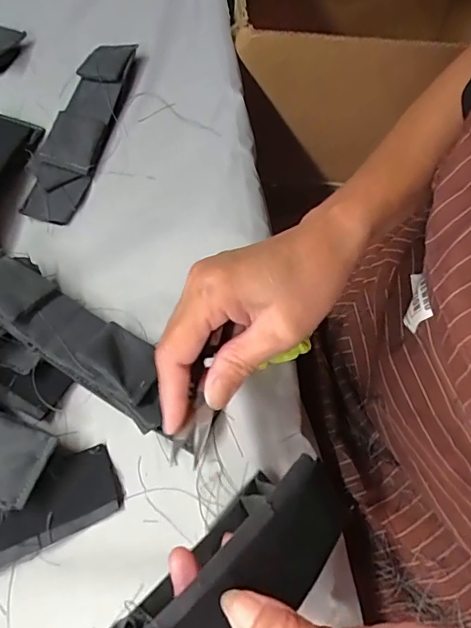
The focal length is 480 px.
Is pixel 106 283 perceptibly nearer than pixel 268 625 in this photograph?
No

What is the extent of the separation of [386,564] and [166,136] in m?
0.383

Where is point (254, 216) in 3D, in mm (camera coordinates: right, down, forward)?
(16, -81, 393)

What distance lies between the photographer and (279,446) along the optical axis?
1.063ft

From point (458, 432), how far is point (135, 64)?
41.1 cm

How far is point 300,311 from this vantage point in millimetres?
243

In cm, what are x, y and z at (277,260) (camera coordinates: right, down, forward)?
(2.2, -2.7, 24.4)

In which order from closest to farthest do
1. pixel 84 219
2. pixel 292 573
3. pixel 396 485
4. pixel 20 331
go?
pixel 292 573 < pixel 20 331 < pixel 396 485 < pixel 84 219

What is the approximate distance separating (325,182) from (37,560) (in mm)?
519

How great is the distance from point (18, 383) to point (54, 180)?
176 mm

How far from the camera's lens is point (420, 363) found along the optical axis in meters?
0.333

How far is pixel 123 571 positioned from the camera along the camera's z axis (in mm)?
299

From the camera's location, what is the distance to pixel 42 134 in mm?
416

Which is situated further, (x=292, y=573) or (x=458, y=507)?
(x=458, y=507)

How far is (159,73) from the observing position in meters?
0.449

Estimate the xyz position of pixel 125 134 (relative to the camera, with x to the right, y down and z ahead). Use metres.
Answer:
(-0.099, -0.162, 0.420)

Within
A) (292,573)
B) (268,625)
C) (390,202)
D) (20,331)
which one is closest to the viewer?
(268,625)

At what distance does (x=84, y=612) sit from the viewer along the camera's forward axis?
11.38 inches

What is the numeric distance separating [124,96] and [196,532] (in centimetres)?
36.5

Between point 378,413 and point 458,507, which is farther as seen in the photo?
point 378,413

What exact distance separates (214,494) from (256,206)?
22.5cm

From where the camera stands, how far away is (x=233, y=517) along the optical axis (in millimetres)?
270

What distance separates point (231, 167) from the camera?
405 mm
